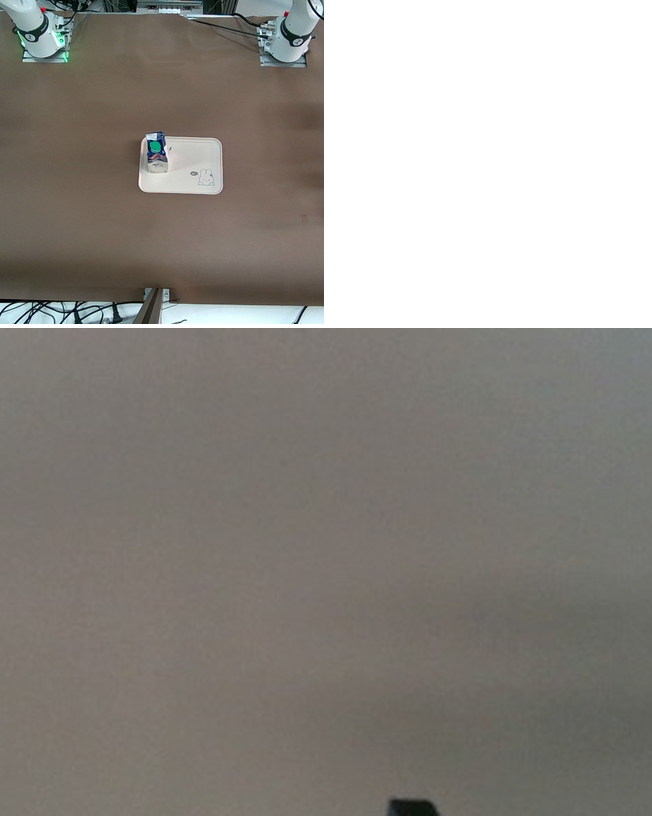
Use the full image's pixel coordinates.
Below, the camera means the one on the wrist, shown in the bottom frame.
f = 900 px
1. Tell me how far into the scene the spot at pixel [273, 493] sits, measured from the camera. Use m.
Looks like 0.563 m.
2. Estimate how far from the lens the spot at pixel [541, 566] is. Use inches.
The camera is 23.5 in from the spot at pixel [541, 566].
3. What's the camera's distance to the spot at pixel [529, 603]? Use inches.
Looks like 23.7 in.
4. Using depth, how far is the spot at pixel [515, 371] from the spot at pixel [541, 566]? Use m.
Around 0.125 m, point to point.
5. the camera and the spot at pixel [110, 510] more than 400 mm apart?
Yes
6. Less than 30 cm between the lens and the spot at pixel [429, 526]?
No
